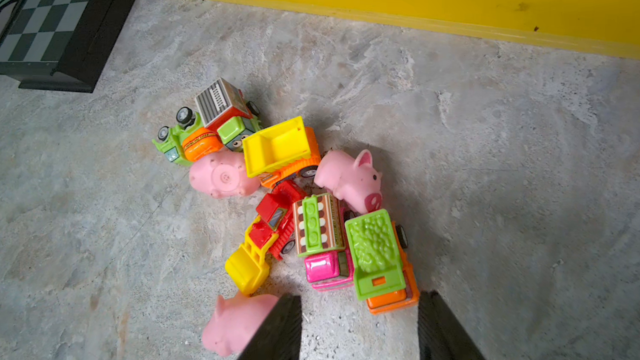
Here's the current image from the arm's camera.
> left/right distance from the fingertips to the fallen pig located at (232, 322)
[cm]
The TCP must translate sideways to align with the fallen pig located at (232, 322), by 6.9cm to the left.
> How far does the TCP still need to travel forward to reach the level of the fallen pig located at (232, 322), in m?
The fallen pig located at (232, 322) lies ahead of the gripper tips, along the gripper axis, by 0.038m.
